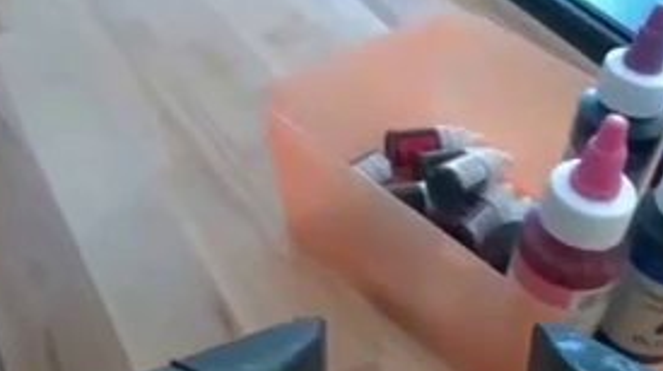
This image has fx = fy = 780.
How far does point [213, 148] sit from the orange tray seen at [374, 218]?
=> A string stretched from the orange tray seen at [374, 218] to point [213, 148] would measure 12.6 cm.
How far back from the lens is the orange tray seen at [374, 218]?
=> The estimated depth of the orange tray seen at [374, 218] from the camera is 28.4 cm.
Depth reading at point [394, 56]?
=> The estimated depth of point [394, 56] from the camera is 35.6 cm.
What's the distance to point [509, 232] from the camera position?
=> Relative to the camera, point [509, 232] sits at a depth of 33.2 cm.
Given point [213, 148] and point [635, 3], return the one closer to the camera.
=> Between point [213, 148] and point [635, 3], the one more in the foreground is point [213, 148].
